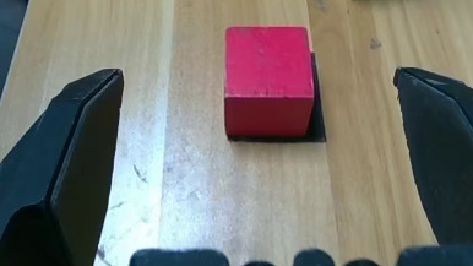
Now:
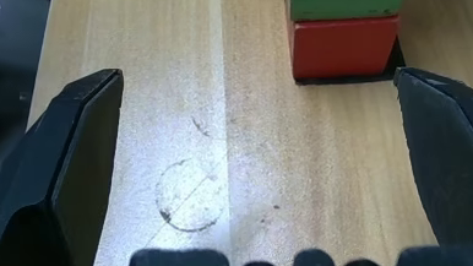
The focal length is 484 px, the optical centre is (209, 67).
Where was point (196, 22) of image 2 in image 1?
[146, 76]
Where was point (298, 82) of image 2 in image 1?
[230, 138]
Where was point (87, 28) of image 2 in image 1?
[47, 74]
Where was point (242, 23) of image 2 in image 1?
[186, 80]
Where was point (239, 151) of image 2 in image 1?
[172, 197]
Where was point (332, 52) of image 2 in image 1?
[259, 115]
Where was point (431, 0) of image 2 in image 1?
[354, 72]
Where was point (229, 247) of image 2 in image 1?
out of view
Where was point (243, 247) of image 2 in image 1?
out of view
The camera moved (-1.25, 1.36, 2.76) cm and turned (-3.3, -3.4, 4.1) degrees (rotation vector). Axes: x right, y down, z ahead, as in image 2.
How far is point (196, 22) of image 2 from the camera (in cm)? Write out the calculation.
In image 1: (146, 76)
Lens distortion: small
Corrected for the turn = (146, 76) rotated by (3.3, 3.4, -4.1) degrees = (175, 52)
Disparity in y = 52 − 22 = 30 px
Pixels from centre = 52 − 67 = -15 px
Depth = (focal length × move down − pixels from centre × move ahead) ÷ disparity = (484 × 1.36 − (-15) × 2.76) ÷ 30 = (658.24 − (-41.4)) ÷ 30 = 699.64 ÷ 30 = 23.3 cm
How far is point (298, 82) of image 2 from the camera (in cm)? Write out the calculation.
In image 1: (230, 138)
Lens distortion: small
Corrected for the turn = (230, 138) rotated by (3.3, 3.4, -4.1) degrees = (263, 107)
Disparity in x = 263 − 298 = -35 px
Pixels from centre = 263 − 209 = 54 px
Depth = (focal length × move right − pixels from centre × move ahead) ÷ disparity = (484 × (-1.25) − 54 × 2.76) ÷ (-35) = (-605 − 149.04) ÷ (-35) = -754.04 ÷ (-35) = 21.5 cm
